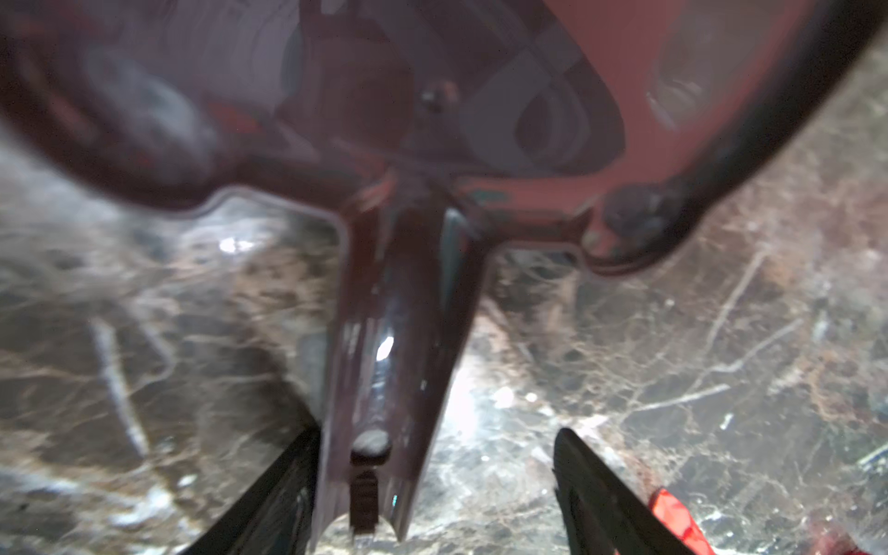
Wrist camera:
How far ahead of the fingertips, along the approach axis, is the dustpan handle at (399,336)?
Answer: Roughly 7 millimetres ahead of the tips.
